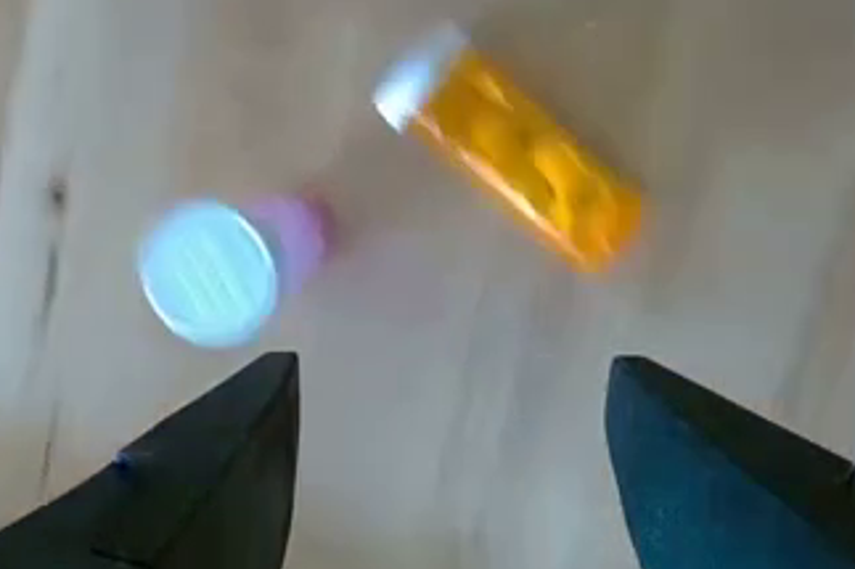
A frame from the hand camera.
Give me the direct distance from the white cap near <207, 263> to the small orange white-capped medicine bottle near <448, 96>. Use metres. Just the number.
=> 0.071
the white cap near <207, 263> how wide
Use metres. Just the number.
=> 0.027
